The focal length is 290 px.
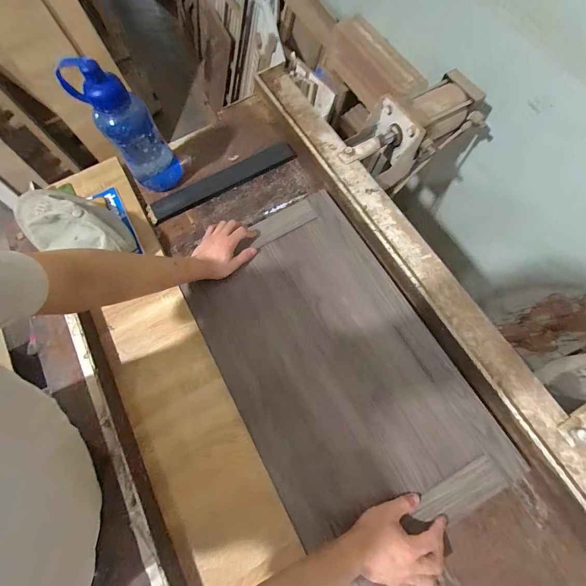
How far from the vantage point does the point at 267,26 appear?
110.5 centimetres

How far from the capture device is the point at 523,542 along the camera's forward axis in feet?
1.546

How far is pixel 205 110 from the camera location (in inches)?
66.53

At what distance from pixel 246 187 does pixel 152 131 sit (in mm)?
218

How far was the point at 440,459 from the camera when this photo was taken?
1.623ft

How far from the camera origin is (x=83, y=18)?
106.7 cm

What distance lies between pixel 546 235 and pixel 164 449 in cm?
109.0

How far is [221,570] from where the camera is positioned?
17.47 inches

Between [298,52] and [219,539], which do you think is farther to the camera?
[298,52]

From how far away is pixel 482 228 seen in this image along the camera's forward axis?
0.974 metres

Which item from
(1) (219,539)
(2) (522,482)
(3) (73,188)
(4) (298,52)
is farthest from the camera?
(4) (298,52)

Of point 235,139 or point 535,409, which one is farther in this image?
point 235,139

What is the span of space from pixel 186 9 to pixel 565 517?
231.4 cm

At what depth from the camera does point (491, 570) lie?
1.511ft

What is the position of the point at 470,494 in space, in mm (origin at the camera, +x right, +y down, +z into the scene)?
(294, 334, 479)

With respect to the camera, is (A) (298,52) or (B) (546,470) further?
(A) (298,52)

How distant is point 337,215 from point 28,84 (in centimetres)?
138.1

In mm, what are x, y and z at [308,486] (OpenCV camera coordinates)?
(26, 323, 484)

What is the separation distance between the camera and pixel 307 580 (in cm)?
34.8

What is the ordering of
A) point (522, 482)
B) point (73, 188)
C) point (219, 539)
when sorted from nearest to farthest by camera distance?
point (219, 539)
point (522, 482)
point (73, 188)

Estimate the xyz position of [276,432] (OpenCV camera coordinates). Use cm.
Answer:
(-3.0, 24.6, 51.1)

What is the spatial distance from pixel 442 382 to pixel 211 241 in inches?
20.43

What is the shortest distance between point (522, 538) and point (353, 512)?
0.928 feet
